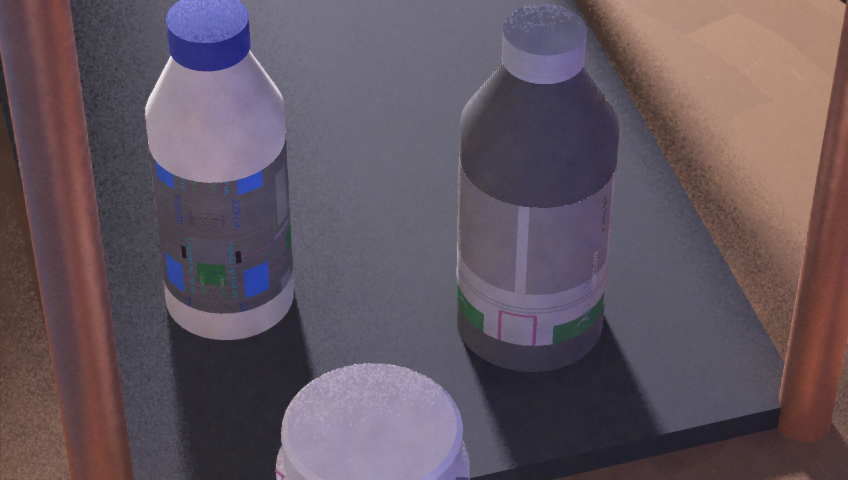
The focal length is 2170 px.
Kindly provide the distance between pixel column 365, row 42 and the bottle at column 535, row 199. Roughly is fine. Looks like 24 centimetres.
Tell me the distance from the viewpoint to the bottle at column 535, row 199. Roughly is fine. 79 centimetres from the camera.
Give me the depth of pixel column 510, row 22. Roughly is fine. 78 centimetres.
